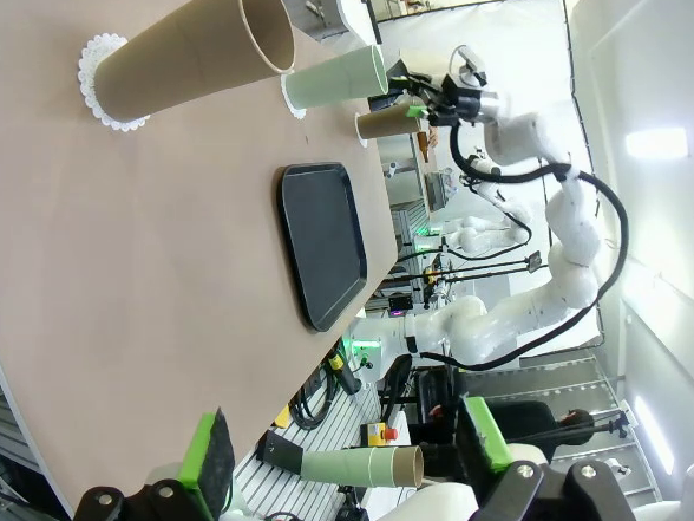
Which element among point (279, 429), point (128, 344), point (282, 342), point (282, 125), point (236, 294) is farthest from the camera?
point (279, 429)

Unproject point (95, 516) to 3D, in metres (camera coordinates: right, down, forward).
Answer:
(-0.056, 0.057, 0.071)

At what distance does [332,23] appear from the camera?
1220mm

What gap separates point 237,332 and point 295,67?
51.0 cm

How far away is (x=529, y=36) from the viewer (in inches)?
97.93

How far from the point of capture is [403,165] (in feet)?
8.71

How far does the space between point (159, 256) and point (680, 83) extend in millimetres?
3375

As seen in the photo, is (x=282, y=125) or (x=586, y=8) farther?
(x=586, y=8)

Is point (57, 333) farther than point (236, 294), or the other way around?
point (236, 294)

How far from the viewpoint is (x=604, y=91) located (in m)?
3.37

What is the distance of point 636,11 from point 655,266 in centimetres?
217.2

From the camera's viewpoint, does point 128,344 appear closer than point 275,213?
Yes

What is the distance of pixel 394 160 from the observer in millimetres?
2644

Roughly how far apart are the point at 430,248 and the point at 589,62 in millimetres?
2843

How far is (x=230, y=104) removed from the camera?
0.50 metres

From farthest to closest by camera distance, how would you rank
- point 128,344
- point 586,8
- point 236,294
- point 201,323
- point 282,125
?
1. point 586,8
2. point 282,125
3. point 236,294
4. point 201,323
5. point 128,344

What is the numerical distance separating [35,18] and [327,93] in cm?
50.2

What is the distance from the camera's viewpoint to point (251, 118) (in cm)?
55.4

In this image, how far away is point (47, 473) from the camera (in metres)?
0.21

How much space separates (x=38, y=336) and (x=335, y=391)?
88.1 centimetres

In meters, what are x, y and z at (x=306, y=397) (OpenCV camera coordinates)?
(-0.089, 0.297, 0.893)

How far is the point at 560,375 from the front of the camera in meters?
4.21

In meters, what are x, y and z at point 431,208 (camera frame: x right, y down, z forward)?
(0.512, -0.316, 2.554)
